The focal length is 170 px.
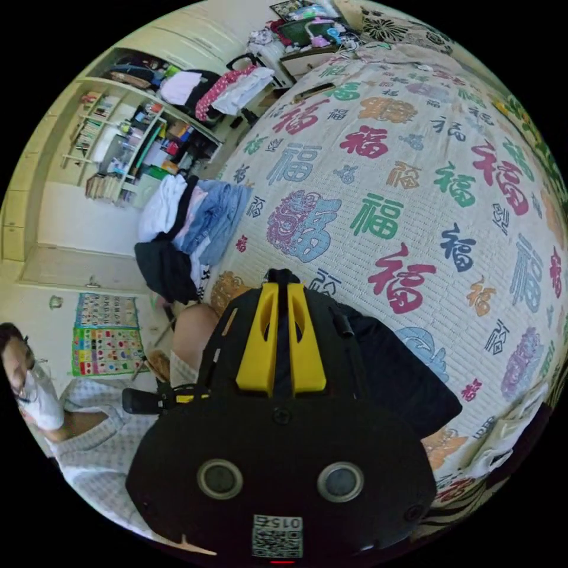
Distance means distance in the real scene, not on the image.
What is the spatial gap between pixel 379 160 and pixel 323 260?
27.2cm

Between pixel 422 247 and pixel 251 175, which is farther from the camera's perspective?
pixel 251 175

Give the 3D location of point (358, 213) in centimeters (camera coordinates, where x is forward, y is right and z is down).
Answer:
(29.5, 15.7, -15.0)

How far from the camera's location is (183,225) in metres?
0.41

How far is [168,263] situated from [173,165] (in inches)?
82.13

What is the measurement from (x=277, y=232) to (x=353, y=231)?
0.603ft

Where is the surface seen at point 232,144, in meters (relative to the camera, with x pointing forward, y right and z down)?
(1.332, -0.521, -1.524)

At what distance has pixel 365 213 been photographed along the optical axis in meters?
0.29

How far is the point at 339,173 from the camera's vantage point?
1.046 ft

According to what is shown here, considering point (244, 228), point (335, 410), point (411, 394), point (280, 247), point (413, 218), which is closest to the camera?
point (335, 410)

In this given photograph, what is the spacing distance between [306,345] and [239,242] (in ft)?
1.46

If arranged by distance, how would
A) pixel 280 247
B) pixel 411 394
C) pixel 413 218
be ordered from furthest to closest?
pixel 280 247, pixel 413 218, pixel 411 394

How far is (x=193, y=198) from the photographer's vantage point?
39.7cm

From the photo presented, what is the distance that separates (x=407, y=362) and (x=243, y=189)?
591 millimetres

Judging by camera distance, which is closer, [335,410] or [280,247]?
[335,410]

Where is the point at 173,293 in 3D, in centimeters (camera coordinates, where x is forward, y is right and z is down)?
(44.0, -32.5, 1.5)

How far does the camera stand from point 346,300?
0.987ft

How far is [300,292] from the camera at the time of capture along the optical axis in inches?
4.16

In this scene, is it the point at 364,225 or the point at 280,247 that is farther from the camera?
the point at 280,247

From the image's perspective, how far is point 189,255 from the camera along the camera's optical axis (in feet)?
1.54

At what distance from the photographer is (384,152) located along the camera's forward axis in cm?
26.1

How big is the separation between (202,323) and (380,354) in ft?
1.50

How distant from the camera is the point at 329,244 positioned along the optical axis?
325 millimetres
